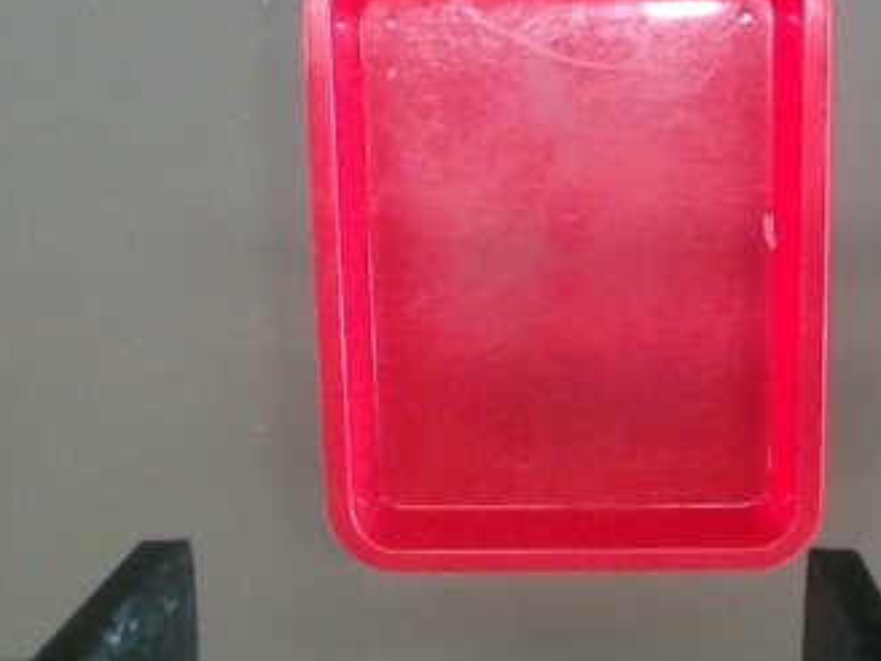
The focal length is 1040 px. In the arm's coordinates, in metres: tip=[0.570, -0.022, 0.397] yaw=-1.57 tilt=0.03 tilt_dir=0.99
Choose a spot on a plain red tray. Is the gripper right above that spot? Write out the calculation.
Plain red tray: at (568, 135)
Going straight down, the gripper lands at: (573, 229)
Error right in the image: about -0.002 m
Error up in the image: about 0.052 m
Image right, in the arm's axes = (cos(yaw), sin(yaw)) = (cos(-1.57), sin(-1.57)) = (0.001, -1.000)
Image up, in the arm's axes = (-sin(yaw), cos(yaw)) = (1.000, 0.001)
Move = error right * image right + error up * image up = -0.002 * (0.001, -1.000) + 0.052 * (1.000, 0.001) = (0.052, 0.002) m
Goal = tip + move = (0.570, -0.022) + (0.052, 0.002) = (0.622, -0.020) m
Length of the move = sqrt(0.052^2 + 0.002^2) = 0.052 m
Lined up (within 0.02 m)? 0.052 >= 0.02, so no
